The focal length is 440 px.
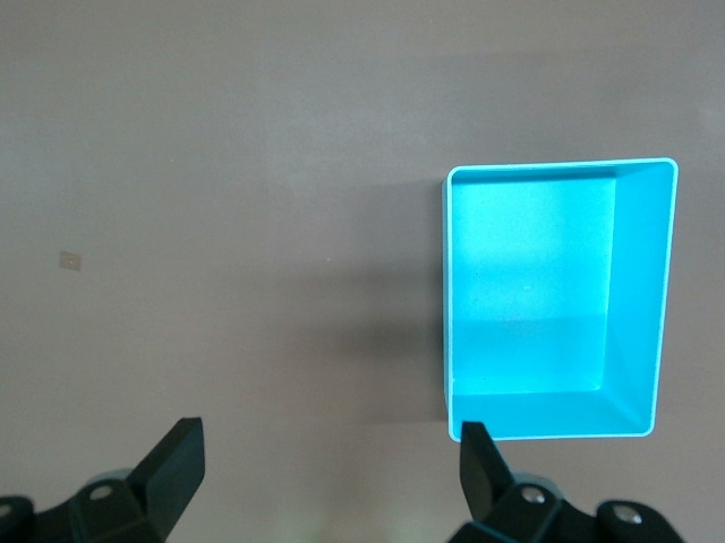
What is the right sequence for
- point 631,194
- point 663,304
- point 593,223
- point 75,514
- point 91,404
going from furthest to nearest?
point 91,404 → point 593,223 → point 631,194 → point 663,304 → point 75,514

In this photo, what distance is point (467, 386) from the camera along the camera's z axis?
1.996 ft

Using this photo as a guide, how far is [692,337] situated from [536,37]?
0.45 metres

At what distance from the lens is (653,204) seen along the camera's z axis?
0.49m

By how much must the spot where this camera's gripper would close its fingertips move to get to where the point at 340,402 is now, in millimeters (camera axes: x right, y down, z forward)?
(-24, 123, 455)

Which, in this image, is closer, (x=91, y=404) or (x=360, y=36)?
(x=360, y=36)

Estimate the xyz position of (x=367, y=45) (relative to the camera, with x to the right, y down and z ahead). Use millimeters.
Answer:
(3, -277, 530)

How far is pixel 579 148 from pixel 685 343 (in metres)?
0.31

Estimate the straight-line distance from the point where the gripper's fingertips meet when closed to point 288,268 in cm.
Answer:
43.6

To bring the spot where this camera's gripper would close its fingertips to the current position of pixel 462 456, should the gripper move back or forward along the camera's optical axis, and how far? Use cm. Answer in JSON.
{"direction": "back", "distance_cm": 1.9}

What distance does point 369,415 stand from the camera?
2.039ft

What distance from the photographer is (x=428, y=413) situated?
0.62 m

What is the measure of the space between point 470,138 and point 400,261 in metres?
0.18

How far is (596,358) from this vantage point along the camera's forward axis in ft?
1.96

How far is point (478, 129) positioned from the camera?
0.55 meters

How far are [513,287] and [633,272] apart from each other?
14.1cm

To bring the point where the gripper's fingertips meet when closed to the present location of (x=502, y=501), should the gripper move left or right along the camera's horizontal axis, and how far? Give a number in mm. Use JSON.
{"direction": "right", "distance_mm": 44}

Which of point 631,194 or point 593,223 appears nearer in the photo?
point 631,194

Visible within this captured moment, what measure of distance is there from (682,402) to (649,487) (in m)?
0.14

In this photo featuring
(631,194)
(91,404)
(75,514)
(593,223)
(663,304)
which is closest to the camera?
(75,514)

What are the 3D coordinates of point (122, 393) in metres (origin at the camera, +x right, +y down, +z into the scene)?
(-0.348, 0.172, 0.624)

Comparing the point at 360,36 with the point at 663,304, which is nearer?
the point at 663,304

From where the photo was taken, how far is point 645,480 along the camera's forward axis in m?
0.63

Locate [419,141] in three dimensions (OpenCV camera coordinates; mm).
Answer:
(68, -165, 550)

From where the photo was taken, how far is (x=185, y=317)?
60.1 cm

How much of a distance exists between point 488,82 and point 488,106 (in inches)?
1.15

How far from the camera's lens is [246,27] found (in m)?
0.53
